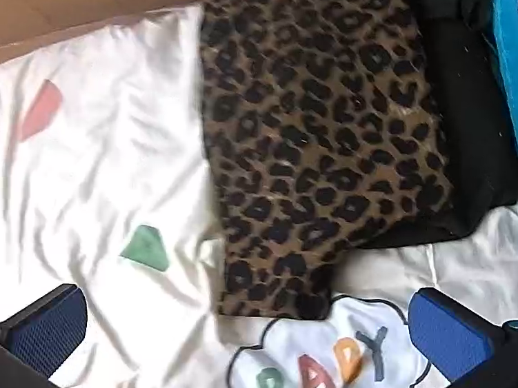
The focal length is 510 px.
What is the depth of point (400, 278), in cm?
41.9
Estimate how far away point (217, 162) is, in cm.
45.6
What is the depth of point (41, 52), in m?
0.613
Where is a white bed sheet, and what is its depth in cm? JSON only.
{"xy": [34, 167], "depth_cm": 54.3}
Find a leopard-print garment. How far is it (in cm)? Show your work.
Location: (321, 124)
Edges: (204, 131), (433, 111)
Size in pixels = sqrt((433 - 204)^2 + (131 - 111)^2) = 230 px
Actual size ≈ 20.6 cm
Distance = focal length * actual size / size in pixels = 510 * 20.6 / 230 = 45.7 cm
